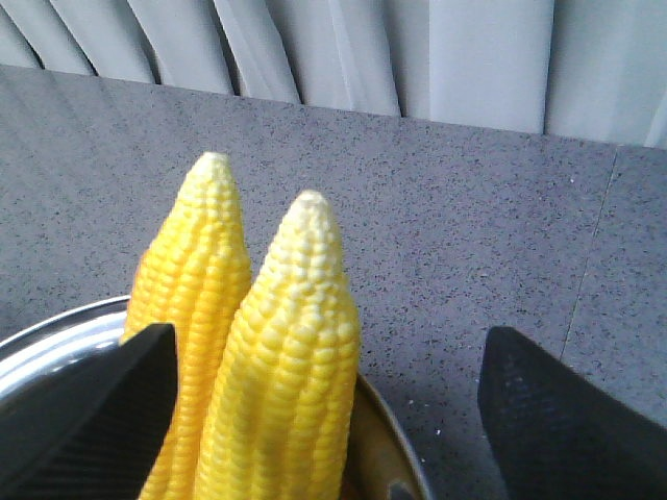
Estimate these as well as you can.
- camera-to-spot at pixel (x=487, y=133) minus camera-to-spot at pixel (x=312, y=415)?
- The spot at pixel (x=487, y=133) is 31.0 centimeters farther back.
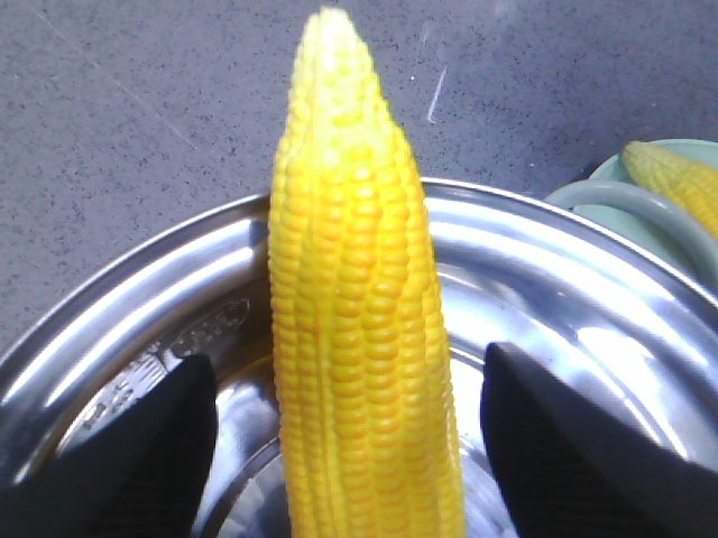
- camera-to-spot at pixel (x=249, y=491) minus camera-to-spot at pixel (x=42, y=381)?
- The spot at pixel (x=249, y=491) is 3.2 centimeters farther back.
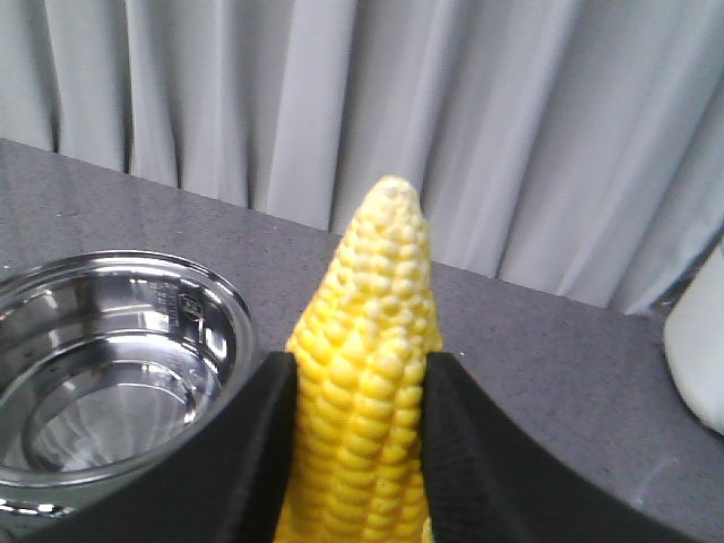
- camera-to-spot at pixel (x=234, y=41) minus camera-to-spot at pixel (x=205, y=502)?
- The spot at pixel (x=234, y=41) is 62.7 centimeters farther back.
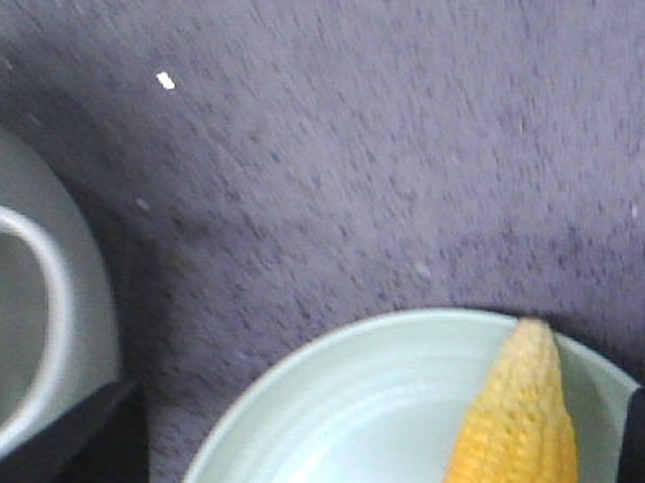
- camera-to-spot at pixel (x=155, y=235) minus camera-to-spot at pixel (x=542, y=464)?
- The spot at pixel (x=155, y=235) is 11.9 centimeters farther back.
